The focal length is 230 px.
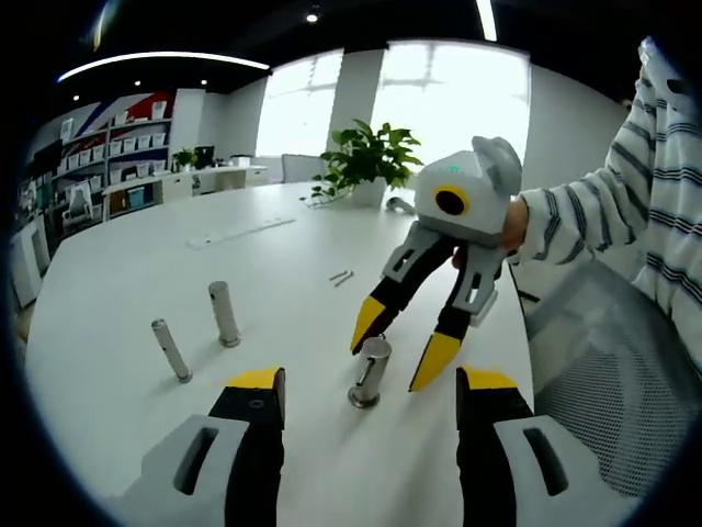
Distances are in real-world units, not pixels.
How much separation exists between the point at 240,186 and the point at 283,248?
3.060m

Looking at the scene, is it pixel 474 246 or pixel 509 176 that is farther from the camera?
pixel 474 246

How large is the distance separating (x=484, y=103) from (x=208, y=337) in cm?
280.3

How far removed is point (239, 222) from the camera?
0.530 metres

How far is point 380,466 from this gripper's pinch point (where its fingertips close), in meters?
0.084

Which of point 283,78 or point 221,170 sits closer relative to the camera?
point 221,170

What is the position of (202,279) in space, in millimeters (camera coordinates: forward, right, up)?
(283, -244, -17)

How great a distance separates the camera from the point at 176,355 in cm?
13.1

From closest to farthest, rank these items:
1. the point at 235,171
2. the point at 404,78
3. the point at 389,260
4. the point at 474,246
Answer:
1. the point at 474,246
2. the point at 389,260
3. the point at 404,78
4. the point at 235,171

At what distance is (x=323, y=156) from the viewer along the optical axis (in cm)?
84.0

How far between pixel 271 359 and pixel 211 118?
6065mm

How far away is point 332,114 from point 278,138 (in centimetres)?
129.4

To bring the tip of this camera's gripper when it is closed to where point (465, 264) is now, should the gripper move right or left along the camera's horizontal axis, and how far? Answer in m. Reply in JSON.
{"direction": "right", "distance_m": 0.079}

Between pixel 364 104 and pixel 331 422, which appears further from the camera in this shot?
pixel 364 104

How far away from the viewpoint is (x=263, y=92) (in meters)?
3.174

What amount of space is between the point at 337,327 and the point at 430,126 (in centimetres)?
261.0

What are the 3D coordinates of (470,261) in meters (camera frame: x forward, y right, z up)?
(0.176, 0.085, 0.005)

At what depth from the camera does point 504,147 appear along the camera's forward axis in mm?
135

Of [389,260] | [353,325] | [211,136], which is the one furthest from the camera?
[211,136]

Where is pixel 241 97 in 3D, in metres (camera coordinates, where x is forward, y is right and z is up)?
(3.456, -2.690, 3.706)

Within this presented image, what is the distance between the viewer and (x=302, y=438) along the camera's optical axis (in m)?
0.132

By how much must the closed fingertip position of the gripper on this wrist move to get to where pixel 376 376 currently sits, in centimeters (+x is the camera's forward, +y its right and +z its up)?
(3.8, 0.4, -1.9)

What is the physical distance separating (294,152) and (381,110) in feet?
5.276

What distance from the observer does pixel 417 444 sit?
0.459 feet

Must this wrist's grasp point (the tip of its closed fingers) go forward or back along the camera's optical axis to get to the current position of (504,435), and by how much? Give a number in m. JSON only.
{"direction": "back", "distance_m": 0.068}

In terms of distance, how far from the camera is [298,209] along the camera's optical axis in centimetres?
72.0

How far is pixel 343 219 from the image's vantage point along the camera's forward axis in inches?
26.98
